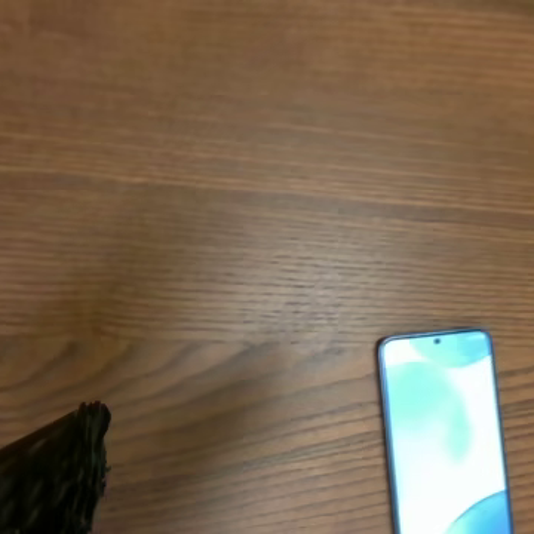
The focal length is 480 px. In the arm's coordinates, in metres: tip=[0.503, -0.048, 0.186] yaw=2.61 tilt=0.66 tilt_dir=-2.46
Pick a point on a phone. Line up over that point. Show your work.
Phone: at (435, 364)
Where the gripper would land: (250, 375)
Gap right in the picture ~ 0.110 m
Gap up in the picture ~ 0.007 m
Picture right, in the arm's axes = (cos(yaw), sin(yaw)) = (cos(2.61), sin(2.61)) = (-0.862, 0.507)
Picture up, in the arm's axes = (-sin(yaw), cos(yaw)) = (-0.507, -0.862)
Move = gap right * picture right + gap up * picture up = 0.110 * (-0.862, 0.507) + 0.007 * (-0.507, -0.862) = (-0.098, 0.050) m
New position = tip + move = (0.503, -0.048) + (-0.098, 0.050) = (0.405, 0.002) m
Distance to move = sqrt((-0.098)**2 + 0.050**2) = 0.110 m
Lined up before moving (within 0.02 m)? 0.110 >= 0.02, so no
